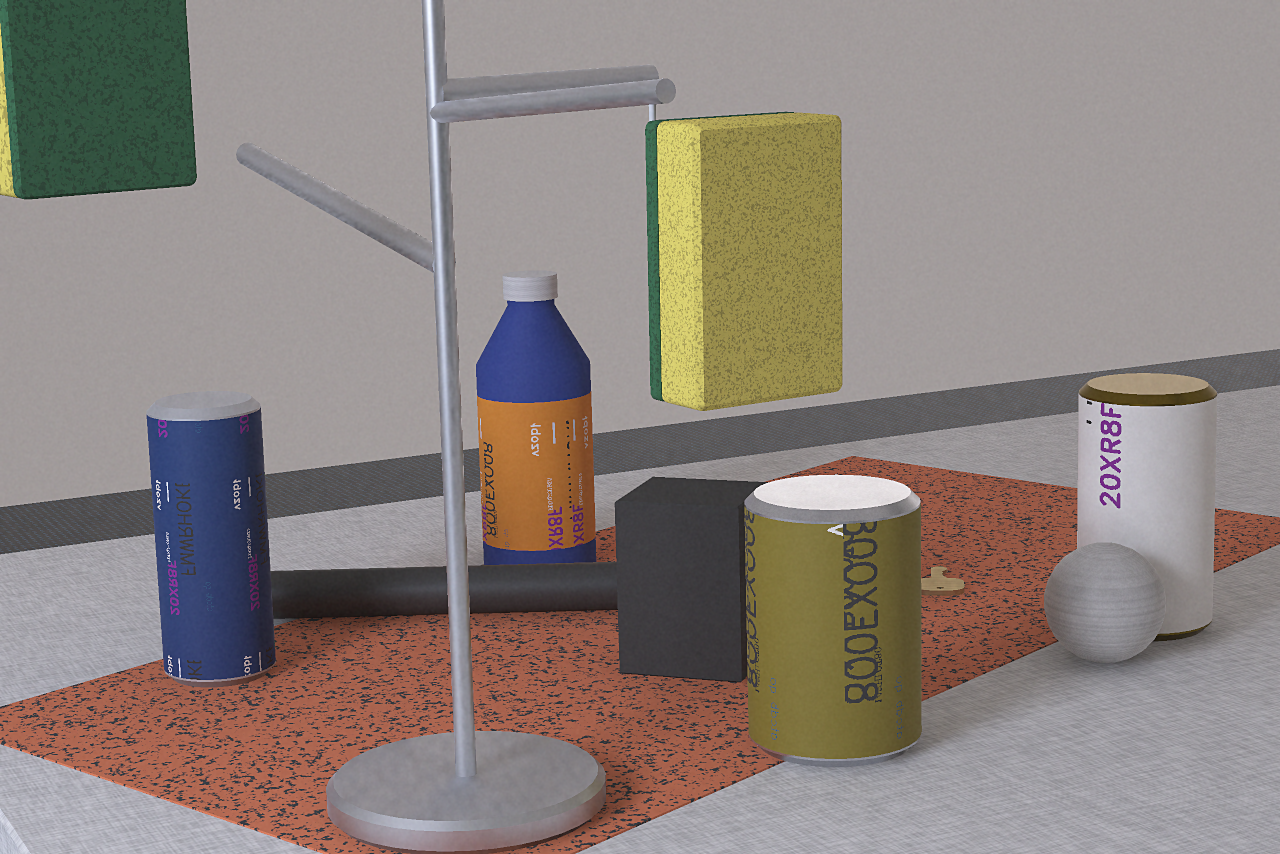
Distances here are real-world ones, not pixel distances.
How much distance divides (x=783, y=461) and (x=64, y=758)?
66.7 cm

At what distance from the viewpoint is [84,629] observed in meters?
1.224

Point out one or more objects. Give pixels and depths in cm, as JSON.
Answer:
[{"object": "key", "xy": [941, 584], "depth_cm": 125.0}]

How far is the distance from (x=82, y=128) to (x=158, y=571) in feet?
1.209

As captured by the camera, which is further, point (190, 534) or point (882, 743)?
point (190, 534)

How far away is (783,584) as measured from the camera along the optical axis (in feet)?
3.191

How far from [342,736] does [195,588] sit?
0.380ft

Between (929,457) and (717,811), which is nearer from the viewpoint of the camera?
(717,811)

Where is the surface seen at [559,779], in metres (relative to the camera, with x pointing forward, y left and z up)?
(0.938, 0.032, -0.140)

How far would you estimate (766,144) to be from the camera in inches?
30.36

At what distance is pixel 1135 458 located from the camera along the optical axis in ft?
3.704

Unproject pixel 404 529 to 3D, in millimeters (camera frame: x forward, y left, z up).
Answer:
(1420, 141, -62)

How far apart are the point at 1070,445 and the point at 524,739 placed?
716 millimetres

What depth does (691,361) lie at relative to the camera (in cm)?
77.2

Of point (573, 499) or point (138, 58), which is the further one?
point (573, 499)

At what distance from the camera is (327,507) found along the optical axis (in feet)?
17.876

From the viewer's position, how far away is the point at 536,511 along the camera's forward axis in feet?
4.237

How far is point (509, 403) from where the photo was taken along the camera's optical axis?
128.2 cm
